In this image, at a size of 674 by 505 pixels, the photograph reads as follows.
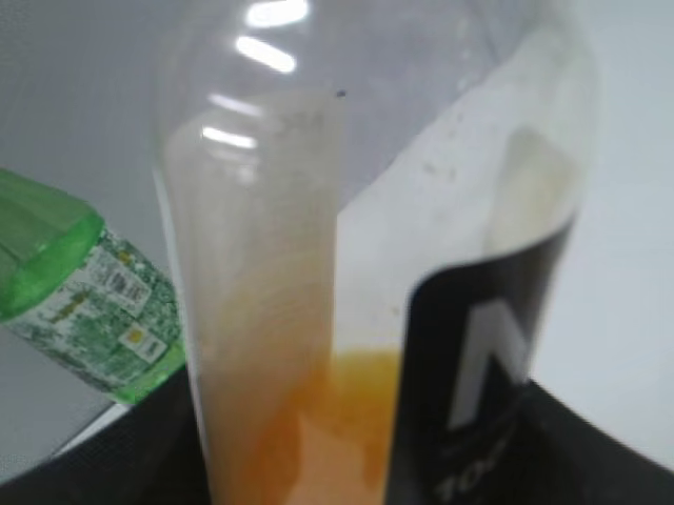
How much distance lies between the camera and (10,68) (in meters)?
0.31

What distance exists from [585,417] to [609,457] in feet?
0.50

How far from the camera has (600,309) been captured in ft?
0.76

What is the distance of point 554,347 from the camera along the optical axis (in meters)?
0.23

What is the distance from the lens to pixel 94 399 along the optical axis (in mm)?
411

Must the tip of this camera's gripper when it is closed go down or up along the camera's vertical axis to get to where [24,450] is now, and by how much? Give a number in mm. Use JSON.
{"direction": "down", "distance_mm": 126}

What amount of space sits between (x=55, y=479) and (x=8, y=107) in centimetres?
31.5

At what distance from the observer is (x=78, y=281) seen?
21.9cm

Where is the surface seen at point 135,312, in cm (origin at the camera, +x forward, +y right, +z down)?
(23.5, -9.2, 3.4)

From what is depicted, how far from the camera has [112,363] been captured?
23.5 cm

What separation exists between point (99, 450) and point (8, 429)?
0.39m

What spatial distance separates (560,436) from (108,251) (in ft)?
0.67

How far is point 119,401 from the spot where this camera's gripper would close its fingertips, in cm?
17.9

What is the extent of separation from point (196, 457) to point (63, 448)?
38.2 centimetres

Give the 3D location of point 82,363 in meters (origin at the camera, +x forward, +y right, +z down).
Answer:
(0.234, -0.115, 0.057)

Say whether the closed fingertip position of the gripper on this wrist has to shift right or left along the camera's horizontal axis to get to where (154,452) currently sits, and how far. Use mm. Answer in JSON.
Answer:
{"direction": "left", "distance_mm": 28}

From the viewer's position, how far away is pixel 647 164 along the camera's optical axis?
0.28m

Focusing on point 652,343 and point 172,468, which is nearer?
point 172,468

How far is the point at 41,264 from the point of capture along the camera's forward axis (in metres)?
0.22

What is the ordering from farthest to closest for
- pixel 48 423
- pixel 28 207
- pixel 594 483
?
pixel 48 423 > pixel 28 207 > pixel 594 483

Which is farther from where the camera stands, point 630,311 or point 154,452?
point 630,311

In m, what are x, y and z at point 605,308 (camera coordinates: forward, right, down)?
(0.231, 0.118, 0.032)

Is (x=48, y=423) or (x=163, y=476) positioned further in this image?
(x=48, y=423)

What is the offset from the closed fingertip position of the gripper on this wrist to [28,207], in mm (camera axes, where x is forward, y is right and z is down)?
(119, -145, -46)

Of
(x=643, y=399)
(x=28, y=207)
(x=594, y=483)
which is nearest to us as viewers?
(x=594, y=483)

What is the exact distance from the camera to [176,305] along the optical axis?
0.26 metres
